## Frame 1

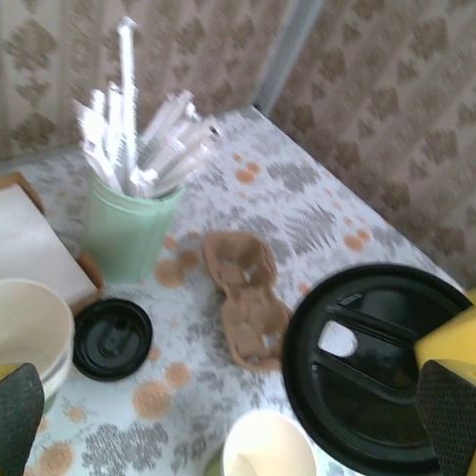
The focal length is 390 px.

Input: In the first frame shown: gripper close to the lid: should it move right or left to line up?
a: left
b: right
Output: a: left
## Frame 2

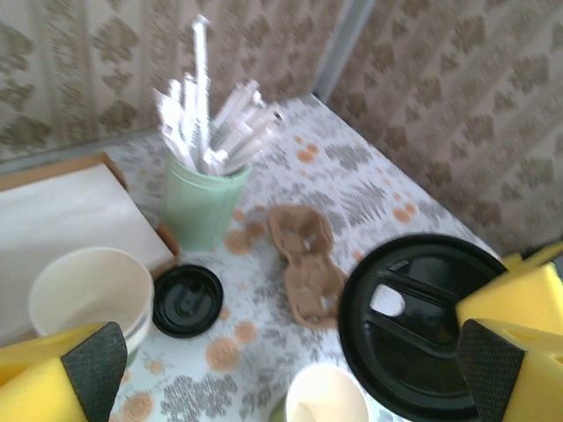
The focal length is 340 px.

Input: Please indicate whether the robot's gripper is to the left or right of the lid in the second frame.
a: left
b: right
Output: b: right
